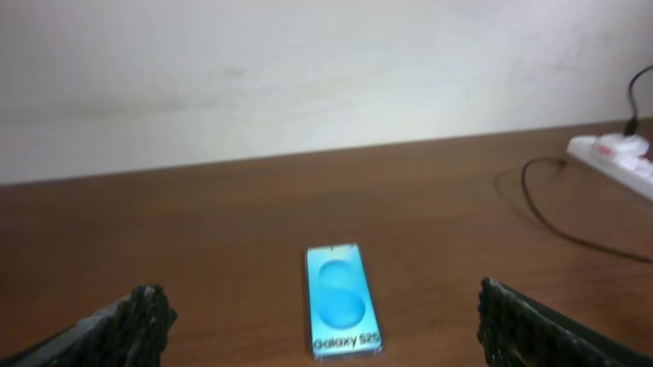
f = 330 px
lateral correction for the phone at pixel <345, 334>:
Right.
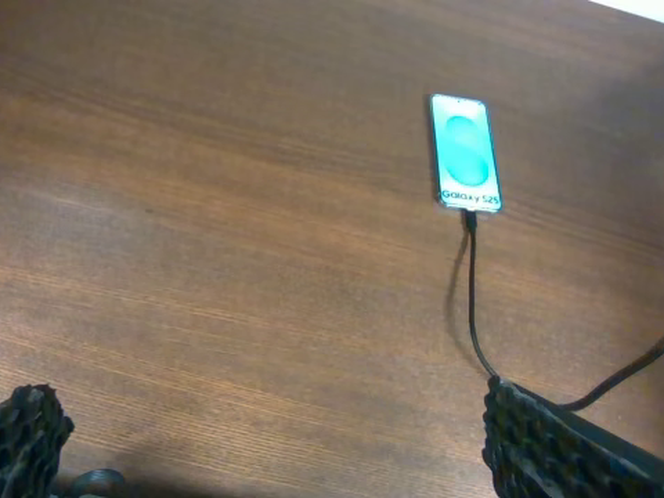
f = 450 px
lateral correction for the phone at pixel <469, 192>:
Right.
